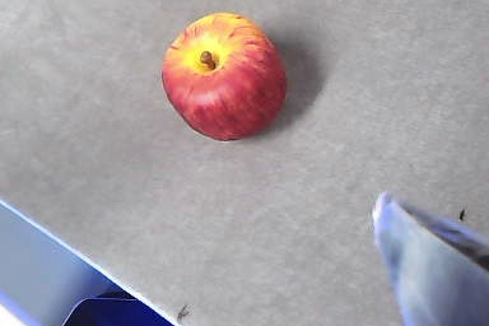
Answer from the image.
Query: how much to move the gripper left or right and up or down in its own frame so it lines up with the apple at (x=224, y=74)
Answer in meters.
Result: 0.023 meters right, then 0.029 meters down
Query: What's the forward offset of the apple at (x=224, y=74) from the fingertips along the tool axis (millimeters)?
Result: 183 millimeters
